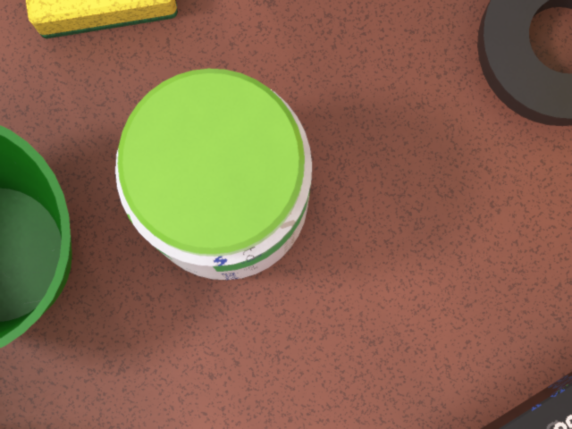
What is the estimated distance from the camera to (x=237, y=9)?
0.590m

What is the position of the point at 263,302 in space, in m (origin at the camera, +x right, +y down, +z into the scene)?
(-0.009, 0.036, 0.577)

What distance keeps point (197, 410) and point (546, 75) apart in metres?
0.195

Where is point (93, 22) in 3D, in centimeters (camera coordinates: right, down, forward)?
(-7.8, -7.8, 57.4)

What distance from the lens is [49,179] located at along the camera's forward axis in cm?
49.2

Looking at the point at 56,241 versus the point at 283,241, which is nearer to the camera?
the point at 283,241

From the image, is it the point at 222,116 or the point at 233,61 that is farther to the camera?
the point at 233,61

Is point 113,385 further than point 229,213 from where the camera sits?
Yes

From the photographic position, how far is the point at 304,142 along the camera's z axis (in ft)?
1.602

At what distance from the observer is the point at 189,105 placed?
1.544 ft

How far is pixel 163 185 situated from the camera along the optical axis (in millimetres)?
468

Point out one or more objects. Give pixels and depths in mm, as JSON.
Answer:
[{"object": "jar", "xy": [215, 172], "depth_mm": 468}]

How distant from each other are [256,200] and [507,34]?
15.7 centimetres

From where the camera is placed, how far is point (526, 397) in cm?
57.4

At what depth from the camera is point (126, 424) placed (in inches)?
22.54

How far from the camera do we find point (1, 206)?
57.7 cm

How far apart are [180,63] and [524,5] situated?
5.61 inches

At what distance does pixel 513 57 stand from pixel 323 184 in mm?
92
